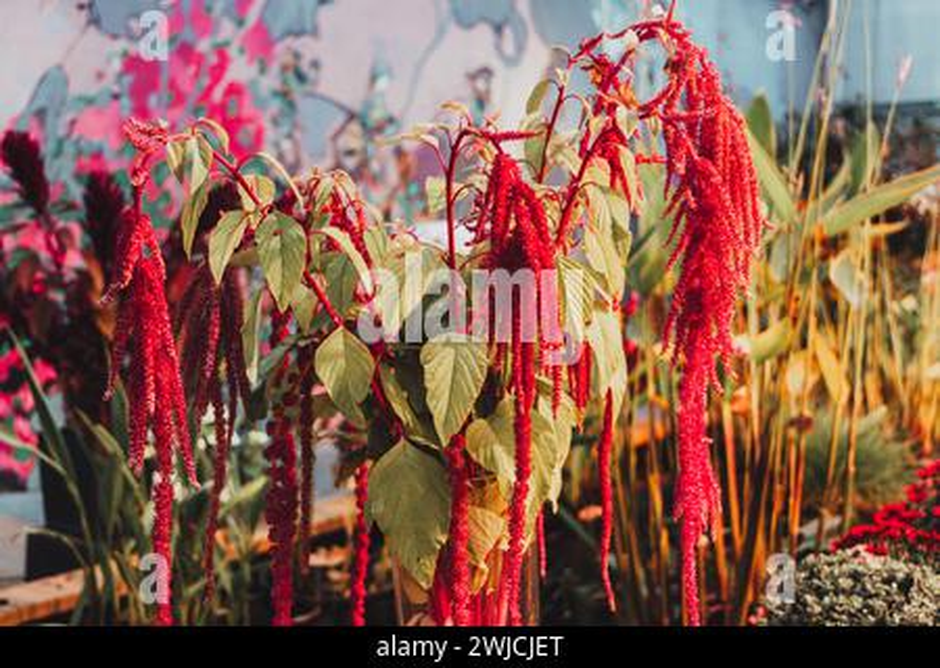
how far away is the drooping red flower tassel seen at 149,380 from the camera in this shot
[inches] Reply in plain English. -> From where the picture was taken, the drooping red flower tassel seen at 149,380 is about 70.2 in away.
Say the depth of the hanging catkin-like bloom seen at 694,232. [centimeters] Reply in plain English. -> The distance between the lens and the hanging catkin-like bloom seen at 694,232 is 181.9 cm.
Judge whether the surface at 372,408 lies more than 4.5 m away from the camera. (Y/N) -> N
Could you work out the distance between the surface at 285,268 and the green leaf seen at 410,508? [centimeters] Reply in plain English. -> The green leaf seen at 410,508 lies at a distance from the surface at 285,268 of about 27.9 cm.
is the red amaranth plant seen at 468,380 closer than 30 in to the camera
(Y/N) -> N
